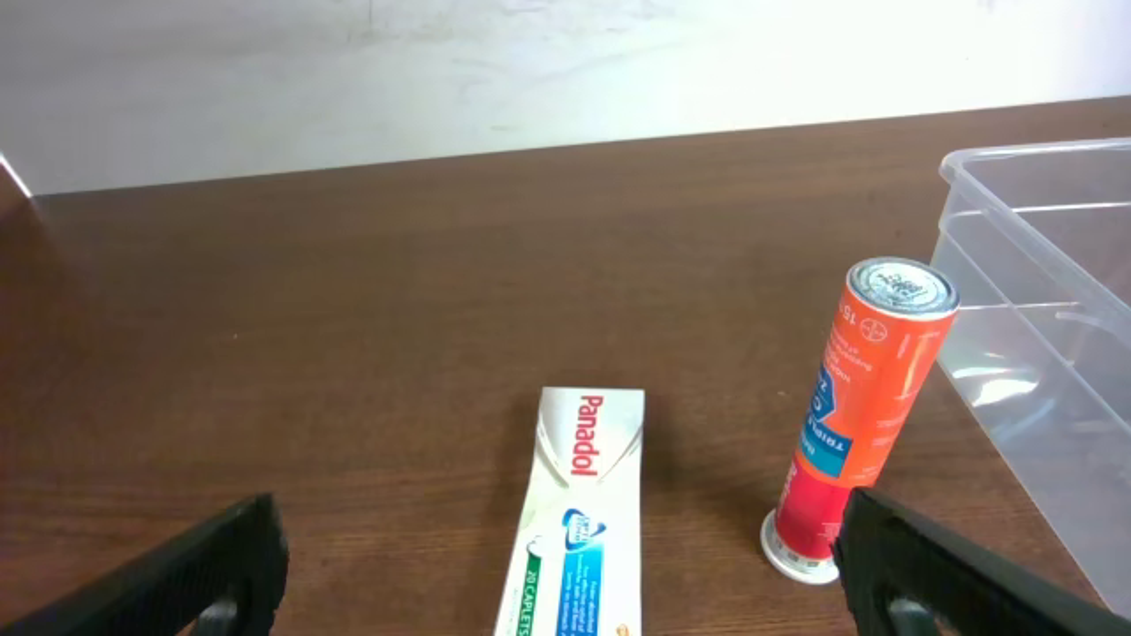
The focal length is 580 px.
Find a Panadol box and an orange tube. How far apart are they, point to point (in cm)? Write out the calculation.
Panadol box: at (580, 513), depth ≈ 22.8 cm
Orange tube: at (863, 416), depth ≈ 16.9 cm
Gap across the image ≈ 9.5 cm
Depth gap = 22.8 − 16.9 = 5.9 cm
Distance = √(gap across the image² + depth gap²) = √(9.5² + 5.9²) = 11.2 cm
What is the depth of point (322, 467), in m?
0.294
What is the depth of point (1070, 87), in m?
0.568
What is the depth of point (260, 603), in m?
0.088
